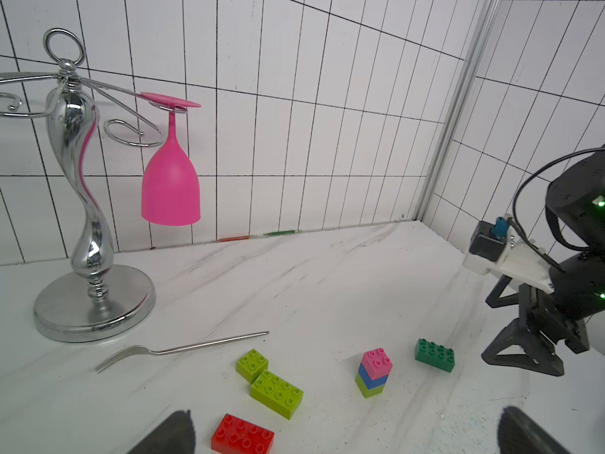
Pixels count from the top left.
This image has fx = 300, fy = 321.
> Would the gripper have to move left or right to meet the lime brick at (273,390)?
left
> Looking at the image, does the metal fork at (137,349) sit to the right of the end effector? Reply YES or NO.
NO
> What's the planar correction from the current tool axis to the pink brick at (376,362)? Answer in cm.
5.3 cm to the right, 23.8 cm down
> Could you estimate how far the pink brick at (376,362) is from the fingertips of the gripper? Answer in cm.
35.0 cm
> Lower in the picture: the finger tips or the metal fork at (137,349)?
the finger tips
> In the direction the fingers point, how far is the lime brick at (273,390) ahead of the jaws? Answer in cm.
21.5 cm
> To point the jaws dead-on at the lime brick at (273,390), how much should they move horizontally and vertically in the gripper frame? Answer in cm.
8.5 cm to the left, 24.8 cm down
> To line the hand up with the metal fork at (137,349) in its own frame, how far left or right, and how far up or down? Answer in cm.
27.4 cm to the left, 21.5 cm down
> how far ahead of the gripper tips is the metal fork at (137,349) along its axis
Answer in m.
0.250 m
